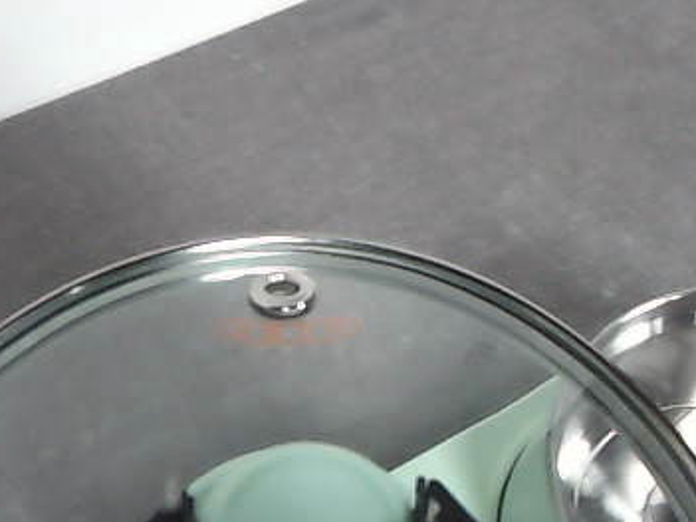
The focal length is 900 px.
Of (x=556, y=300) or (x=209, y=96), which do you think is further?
(x=209, y=96)

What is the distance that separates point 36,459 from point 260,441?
44 millimetres

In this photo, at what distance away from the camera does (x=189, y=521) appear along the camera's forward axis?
10.9 cm

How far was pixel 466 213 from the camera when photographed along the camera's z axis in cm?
52.8

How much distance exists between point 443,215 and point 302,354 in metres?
0.348

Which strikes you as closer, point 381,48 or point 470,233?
point 470,233

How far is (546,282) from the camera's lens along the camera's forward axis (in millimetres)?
507

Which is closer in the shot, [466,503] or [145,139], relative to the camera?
[466,503]

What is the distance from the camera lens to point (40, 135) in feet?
1.757

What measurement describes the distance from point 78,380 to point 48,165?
38.2 cm

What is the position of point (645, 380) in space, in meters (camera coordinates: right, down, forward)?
(0.112, 0.045, 0.346)

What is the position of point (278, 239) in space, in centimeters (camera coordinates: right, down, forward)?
(-1.4, -0.4, 18.5)

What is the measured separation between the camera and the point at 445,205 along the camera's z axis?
53.0 centimetres

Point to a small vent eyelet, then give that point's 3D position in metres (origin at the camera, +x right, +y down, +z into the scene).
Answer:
(282, 294), at (-0.013, 0.007, 0.184)

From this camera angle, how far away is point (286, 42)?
59.2 centimetres

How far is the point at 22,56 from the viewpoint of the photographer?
51.5 centimetres

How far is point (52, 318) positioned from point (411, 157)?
395 millimetres

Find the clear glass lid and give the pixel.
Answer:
(54, 441)

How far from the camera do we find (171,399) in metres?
0.176
